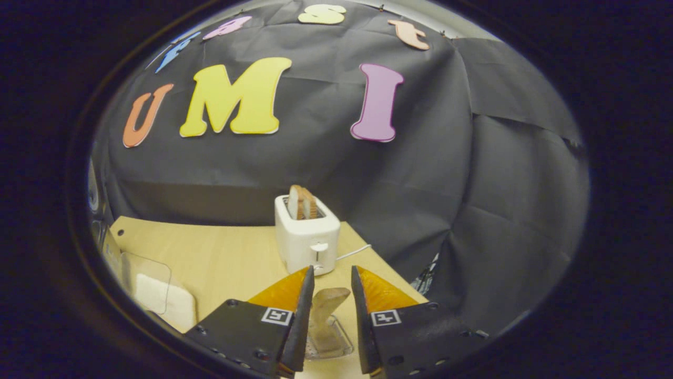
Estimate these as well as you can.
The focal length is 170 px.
**Question:** How much distance separates the camera from pixel 273,207?
**Answer:** The camera is 53.3 cm from pixel 273,207.

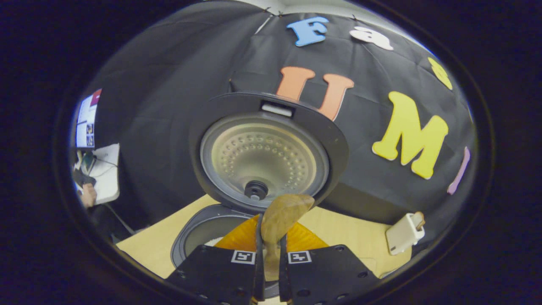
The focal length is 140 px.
**Question:** How much distance separates the camera from pixel 253,81?
**Answer:** The camera is 61.3 cm from pixel 253,81.

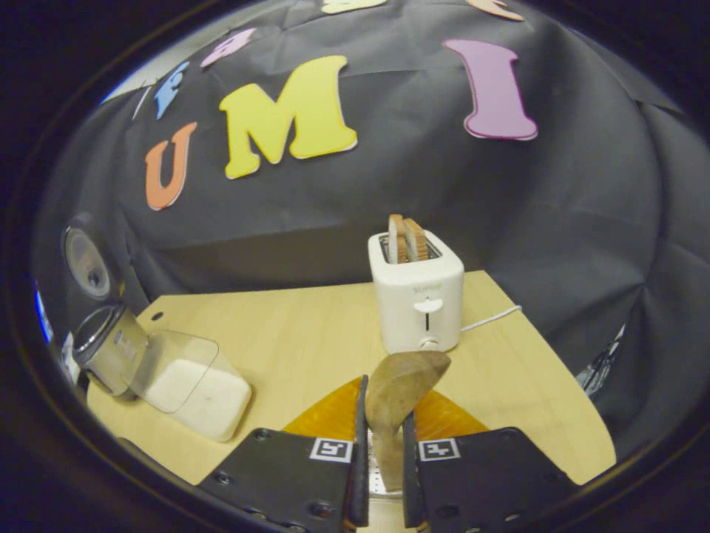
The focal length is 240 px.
**Question:** How much distance separates the camera from pixel 413,135?
**Answer:** The camera is 38.8 cm from pixel 413,135.

